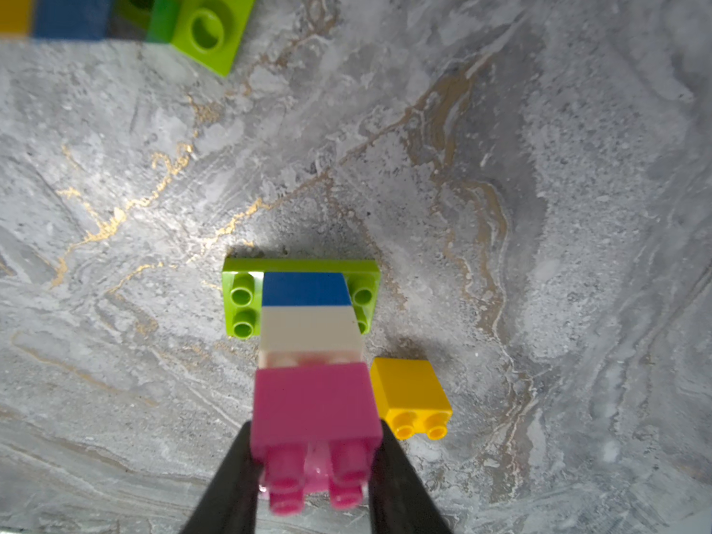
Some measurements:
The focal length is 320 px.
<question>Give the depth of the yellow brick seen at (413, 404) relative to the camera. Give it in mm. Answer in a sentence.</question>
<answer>The z-distance from the camera to the yellow brick seen at (413, 404) is 141 millimetres.</answer>
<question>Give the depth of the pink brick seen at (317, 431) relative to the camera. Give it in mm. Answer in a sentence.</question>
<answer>The z-distance from the camera to the pink brick seen at (317, 431) is 76 millimetres.</answer>
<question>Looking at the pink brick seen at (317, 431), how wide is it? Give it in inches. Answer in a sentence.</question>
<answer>For the pink brick seen at (317, 431), the width is 1.2 inches.</answer>
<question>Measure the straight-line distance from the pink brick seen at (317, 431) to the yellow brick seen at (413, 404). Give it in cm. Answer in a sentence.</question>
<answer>The pink brick seen at (317, 431) and the yellow brick seen at (413, 404) are 8.1 centimetres apart.</answer>
